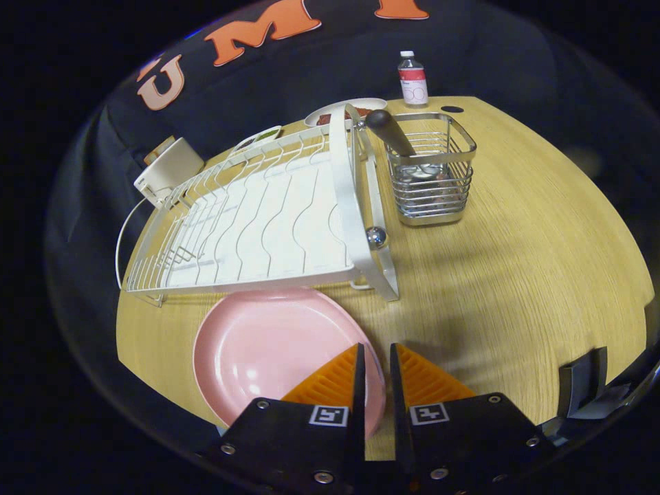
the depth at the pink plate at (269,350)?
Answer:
The pink plate at (269,350) sits about 18.9 centimeters away.
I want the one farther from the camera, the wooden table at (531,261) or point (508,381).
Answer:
That would be the wooden table at (531,261).
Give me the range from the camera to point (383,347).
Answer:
About 16.2 centimeters from the camera.
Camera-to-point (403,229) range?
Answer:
Estimated at 22.0 centimeters.
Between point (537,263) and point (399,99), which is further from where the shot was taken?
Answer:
I think point (399,99).
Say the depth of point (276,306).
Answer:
Point (276,306) sits about 21.0 centimeters away.
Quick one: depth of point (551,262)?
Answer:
That's 13.8 centimeters.
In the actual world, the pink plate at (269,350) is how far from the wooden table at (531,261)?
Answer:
Roughly 27.0 centimeters.
